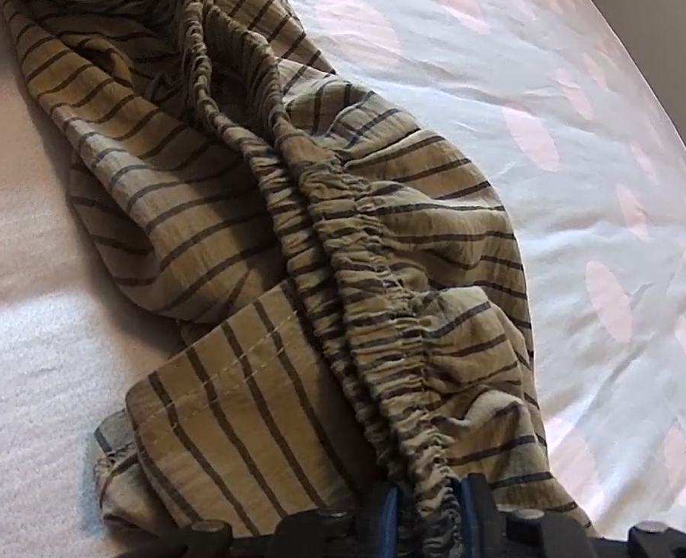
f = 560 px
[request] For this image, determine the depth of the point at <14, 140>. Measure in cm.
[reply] 17.6 centimeters.
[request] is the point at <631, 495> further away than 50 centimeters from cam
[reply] No.
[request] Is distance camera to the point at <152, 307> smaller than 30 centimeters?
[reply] Yes.
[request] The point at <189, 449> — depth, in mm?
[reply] 126 millimeters.
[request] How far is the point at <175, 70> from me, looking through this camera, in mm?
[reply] 182 millimeters.
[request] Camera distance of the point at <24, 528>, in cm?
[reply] 12.7 centimeters.
